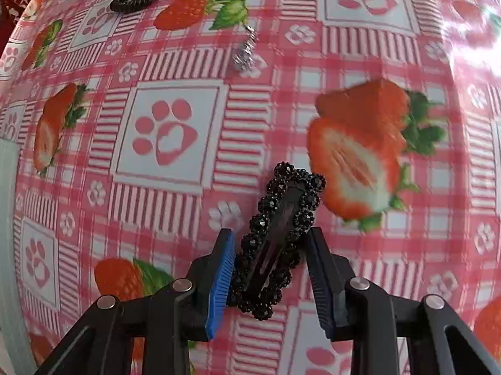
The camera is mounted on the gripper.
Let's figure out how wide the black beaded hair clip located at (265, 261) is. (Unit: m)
0.025
